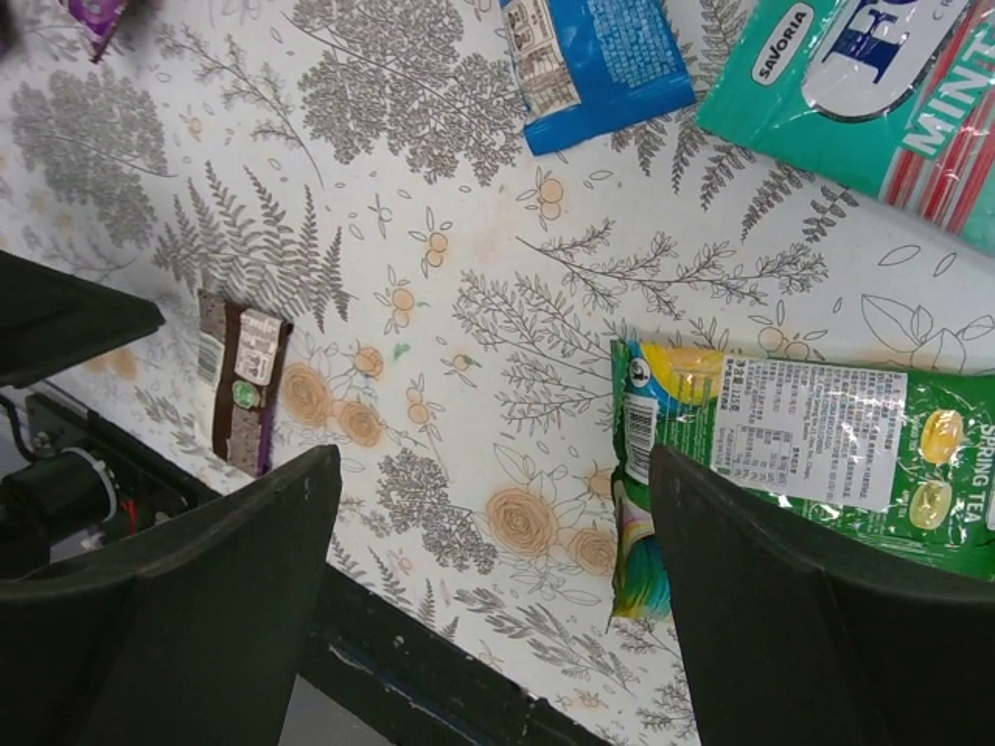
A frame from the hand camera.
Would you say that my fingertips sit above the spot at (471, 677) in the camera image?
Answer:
yes
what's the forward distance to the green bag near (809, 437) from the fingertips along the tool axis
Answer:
approx. 1.7 in
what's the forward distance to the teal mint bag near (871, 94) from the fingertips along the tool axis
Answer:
approx. 3.9 in
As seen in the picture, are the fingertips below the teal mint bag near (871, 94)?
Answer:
yes
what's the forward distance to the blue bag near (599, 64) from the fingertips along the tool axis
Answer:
approx. 5.6 in
